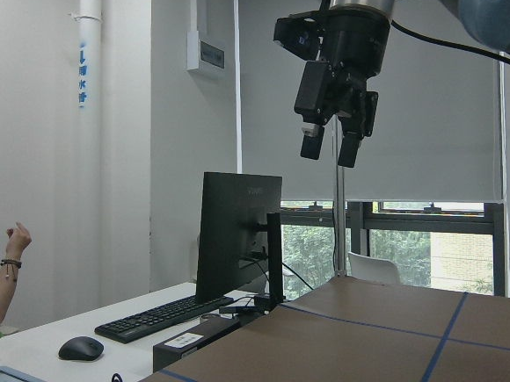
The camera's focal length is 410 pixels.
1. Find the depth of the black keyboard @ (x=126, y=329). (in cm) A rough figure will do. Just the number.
112
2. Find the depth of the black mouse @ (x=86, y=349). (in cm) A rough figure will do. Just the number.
98
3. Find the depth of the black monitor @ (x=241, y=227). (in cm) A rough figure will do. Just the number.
114
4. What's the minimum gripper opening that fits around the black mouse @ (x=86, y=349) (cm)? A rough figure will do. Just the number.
6
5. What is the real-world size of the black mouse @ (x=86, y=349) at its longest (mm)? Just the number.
100
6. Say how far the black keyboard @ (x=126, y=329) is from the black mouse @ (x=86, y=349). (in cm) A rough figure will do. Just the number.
14
